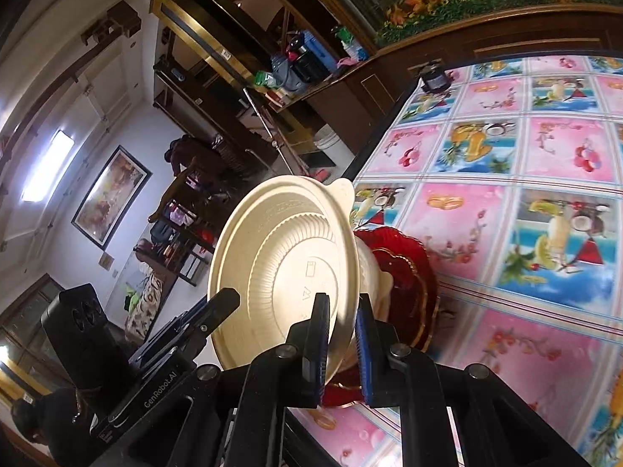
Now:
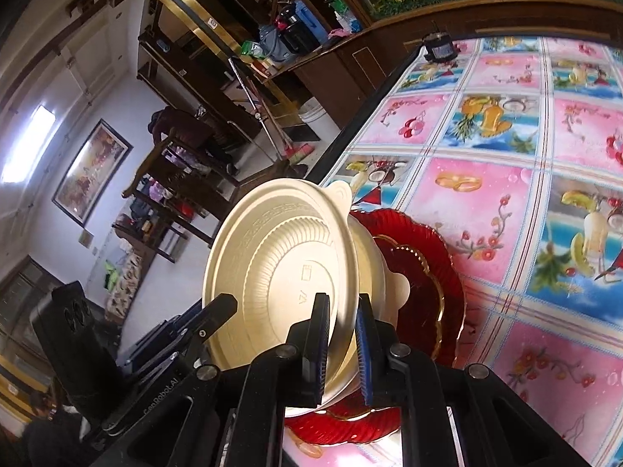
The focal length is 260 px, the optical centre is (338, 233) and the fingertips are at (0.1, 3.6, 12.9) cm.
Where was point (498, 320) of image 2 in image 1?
[473, 308]
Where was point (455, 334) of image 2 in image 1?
[435, 319]
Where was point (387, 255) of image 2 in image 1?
[383, 263]
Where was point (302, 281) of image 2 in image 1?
[306, 278]
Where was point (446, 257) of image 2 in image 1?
[432, 262]
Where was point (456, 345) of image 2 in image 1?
[435, 327]
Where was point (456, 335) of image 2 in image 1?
[435, 319]
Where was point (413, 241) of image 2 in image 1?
[406, 252]
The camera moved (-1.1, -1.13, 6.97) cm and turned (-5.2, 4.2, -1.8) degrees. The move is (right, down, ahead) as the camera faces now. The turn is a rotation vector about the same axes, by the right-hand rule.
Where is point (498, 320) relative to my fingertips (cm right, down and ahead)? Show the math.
Match in image 1: (473, 308)
Lens distortion: too large to triangulate
Estimated depth ≈ 16.4 cm
Right of the camera ≈ 12.3 cm
Down from the camera ≈ 6.7 cm
Offset = (right, down, depth) - fingertips = (12.3, 6.7, 16.4) - (0.1, 3.6, 12.9) = (12.2, 3.1, 3.5) cm
Between the fingers? no
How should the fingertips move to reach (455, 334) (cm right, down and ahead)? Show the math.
Match in image 1: (435, 319)
Lens distortion: too large to triangulate
Estimated depth ≈ 14.3 cm
Right of the camera ≈ 7.4 cm
Down from the camera ≈ 6.3 cm
Offset = (right, down, depth) - fingertips = (7.4, 6.3, 14.3) - (0.1, 3.6, 12.9) = (7.3, 2.7, 1.4) cm
Between the fingers? no
